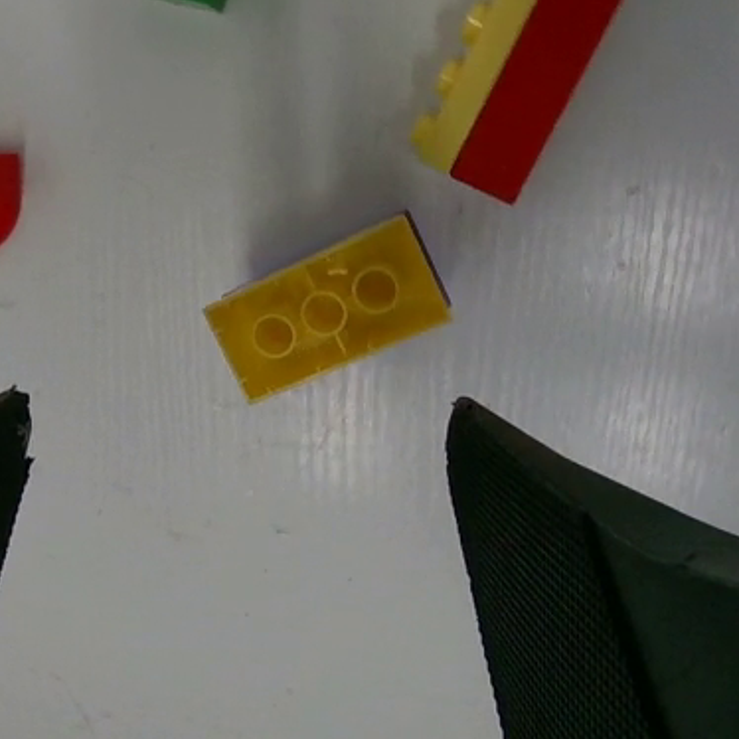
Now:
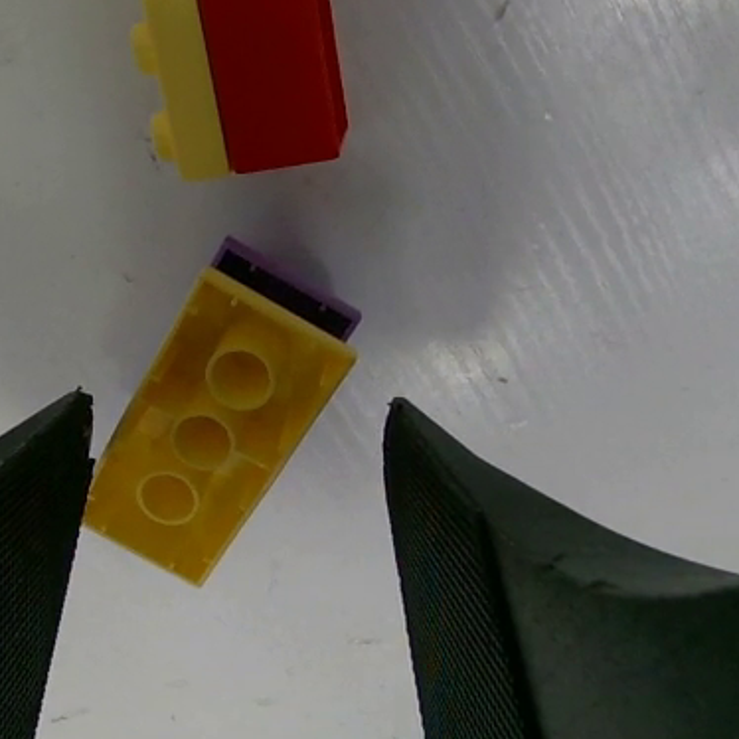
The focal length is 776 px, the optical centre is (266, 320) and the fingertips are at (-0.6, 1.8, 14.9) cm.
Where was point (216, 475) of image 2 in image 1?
[315, 338]
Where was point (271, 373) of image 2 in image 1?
[395, 299]
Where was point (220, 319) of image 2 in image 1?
[389, 248]
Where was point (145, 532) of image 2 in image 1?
[243, 350]
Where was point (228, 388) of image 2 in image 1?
[362, 292]
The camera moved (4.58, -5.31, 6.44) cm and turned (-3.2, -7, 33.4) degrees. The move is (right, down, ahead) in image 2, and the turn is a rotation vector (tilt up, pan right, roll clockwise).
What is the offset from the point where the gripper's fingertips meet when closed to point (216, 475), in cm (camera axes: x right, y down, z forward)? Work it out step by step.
Match in image 1: (315, 338)
Lens distortion: small
Corrected for the turn = (315, 338) rotated by (3.2, 7, -33.4) degrees = (396, 239)
Parallax in y = 239 − 475 = -236 px
Pixels from centre = 239 − 320 = -81 px
Depth = (focal length × move down − pixels from centre × move ahead) / parallax = (776 × (-5.31) − (-81) × 6.44) / (-236) = (-4120.56 − (-521.64)) / (-236) = -3598.92 / (-236) = 15.2 cm
Right of the camera = (x − centre x) × depth / focal length = (216 − 266) × 15.2 / 776 = -1.0 cm
Down from the camera = (y − centre y) × depth / focal length = (475 − 320) × 15.2 / 776 = 3.0 cm
From the fingertips = (right, down, depth) − fingertips = (-1.0, 3.0, 15.2) − (-0.6, 1.8, 14.9) = (-0.4, 1.2, 0.3) cm
Between the fingers? maybe
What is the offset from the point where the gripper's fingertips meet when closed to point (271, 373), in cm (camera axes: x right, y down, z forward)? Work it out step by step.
Match in image 1: (395, 299)
Lens distortion: small
Corrected for the turn = (395, 299) rotated by (3.2, 7, -33.4) degrees = (444, 160)
Parallax in y = 160 − 373 = -213 px
Pixels from centre = 160 − 320 = -160 px
Depth = (focal length × move down − pixels from centre × move ahead) / parallax = (776 × (-5.31) − (-160) × 6.44) / (-213) = (-4120.56 − (-1030.4)) / (-213) = -3090.16 / (-213) = 14.5 cm
Right of the camera = (x − centre x) × depth / focal length = (271 − 266) × 14.5 / 776 = 0.1 cm
Down from the camera = (y − centre y) × depth / focal length = (373 − 320) × 14.5 / 776 = 1.0 cm
From the fingertips = (right, down, depth) − fingertips = (0.1, 1.0, 14.5) − (-0.6, 1.8, 14.9) = (0.7, -0.8, -0.4) cm
Between the fingers? yes
